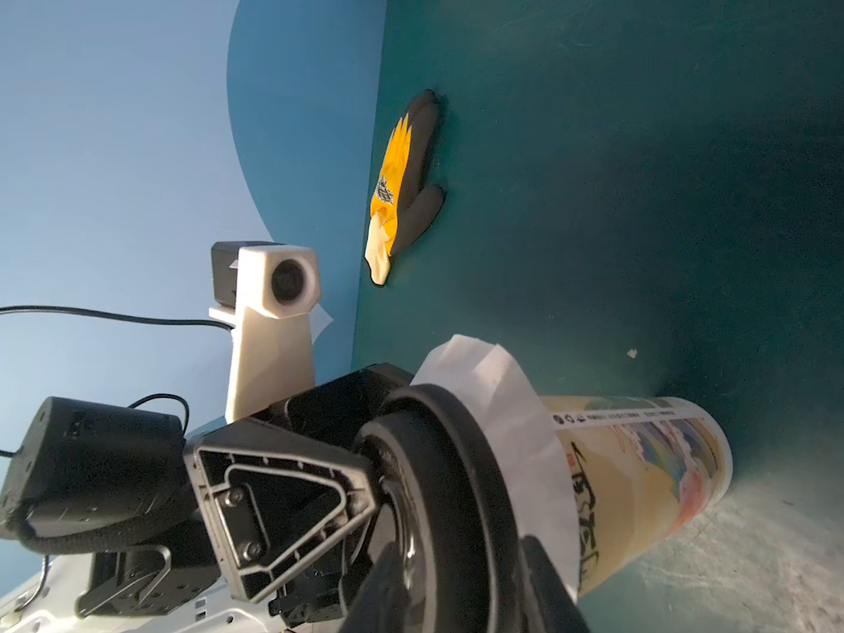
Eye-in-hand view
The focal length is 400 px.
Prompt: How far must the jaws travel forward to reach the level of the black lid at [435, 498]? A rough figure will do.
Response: About 2cm, forward only.

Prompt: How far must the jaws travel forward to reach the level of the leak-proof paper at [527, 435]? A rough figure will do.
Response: About 4cm, forward only.

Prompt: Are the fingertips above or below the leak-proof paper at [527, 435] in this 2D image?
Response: In the 2D image, the fingertips are below the leak-proof paper at [527, 435].

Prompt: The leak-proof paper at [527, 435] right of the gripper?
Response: yes

